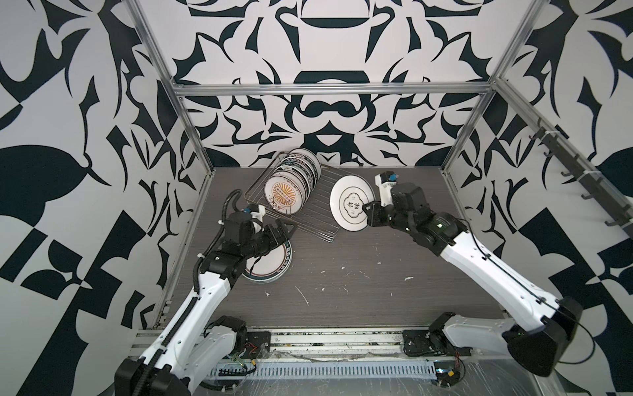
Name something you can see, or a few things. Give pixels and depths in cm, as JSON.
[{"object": "aluminium frame crossbar", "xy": [178, 88], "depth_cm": 93.1}]
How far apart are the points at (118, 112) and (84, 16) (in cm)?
22.2
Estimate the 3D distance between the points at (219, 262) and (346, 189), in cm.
42.9
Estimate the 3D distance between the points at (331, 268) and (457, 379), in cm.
47.9
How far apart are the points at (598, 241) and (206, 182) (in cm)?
143.3
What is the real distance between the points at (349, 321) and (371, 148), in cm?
75.2
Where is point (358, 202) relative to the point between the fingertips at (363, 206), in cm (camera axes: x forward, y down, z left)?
1.0, -1.2, 1.2
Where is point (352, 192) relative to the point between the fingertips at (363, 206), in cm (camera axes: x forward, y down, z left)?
2.3, -4.3, 3.1
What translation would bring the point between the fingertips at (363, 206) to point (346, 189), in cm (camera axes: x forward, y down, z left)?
4.2, -5.3, 4.6
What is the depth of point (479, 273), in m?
0.465
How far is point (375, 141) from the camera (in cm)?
116.9
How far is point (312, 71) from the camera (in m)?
0.917
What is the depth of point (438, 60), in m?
0.883
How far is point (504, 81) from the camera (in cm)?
88.8
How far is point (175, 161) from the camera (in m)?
0.997
